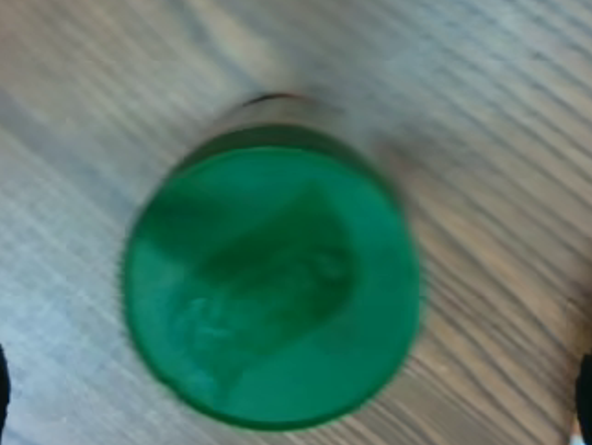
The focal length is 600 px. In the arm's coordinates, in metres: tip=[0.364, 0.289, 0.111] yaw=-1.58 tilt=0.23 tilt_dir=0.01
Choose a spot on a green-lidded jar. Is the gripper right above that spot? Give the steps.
Green-lidded jar: pixel (271, 263)
Going straight down, the gripper lands at: (296, 297)
Error right in the image ≈ -0.005 m
Error up in the image ≈ 0.007 m
Image right, in the arm's axes = (cos(yaw), sin(yaw)) = (cos(-1.58), sin(-1.58)) = (-0.009, -1.000)
Image up, in the arm's axes = (-sin(yaw), cos(yaw)) = (1.000, -0.009)
Move = error right × image right + error up × image up = -0.005 × (-0.009, -1.000) + 0.007 × (1.000, -0.009) = (0.007, 0.005) m
Target = tip + move = (0.364, 0.289) + (0.007, 0.005) = (0.371, 0.294) m
Distance to move = √(0.007² + 0.005²) = 0.009 m
Lined up (within 0.02 m)? 0.009 < 0.02, so yes
